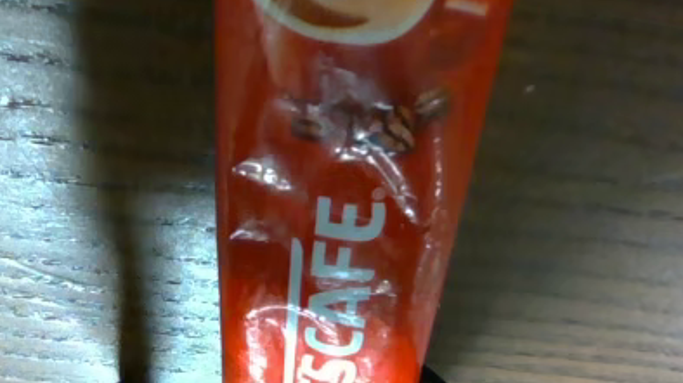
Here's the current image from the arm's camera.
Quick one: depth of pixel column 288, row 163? 6.2 centimeters.
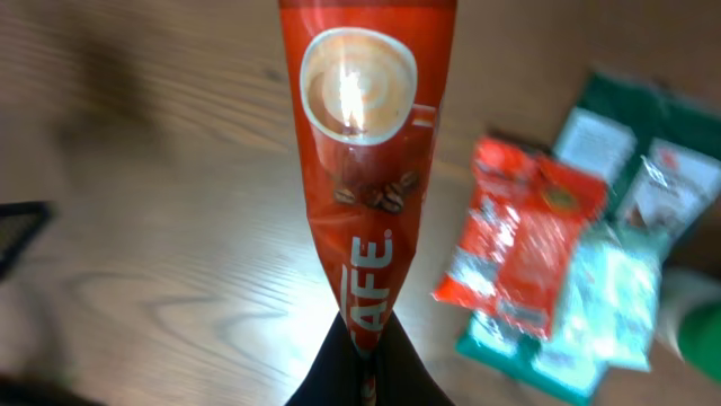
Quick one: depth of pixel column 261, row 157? 39.7 centimeters.
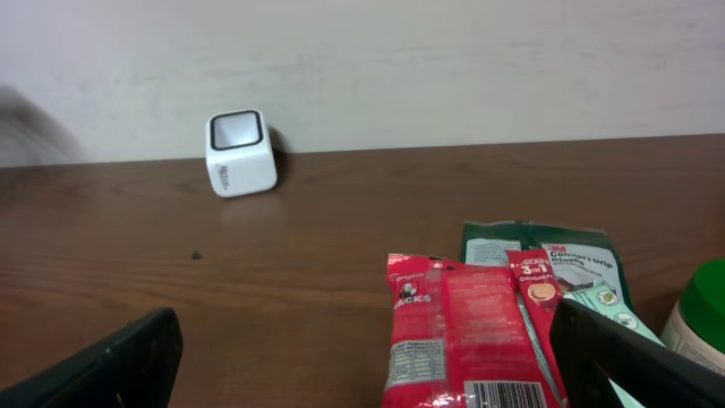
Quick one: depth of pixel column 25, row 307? 36.0 centimeters.
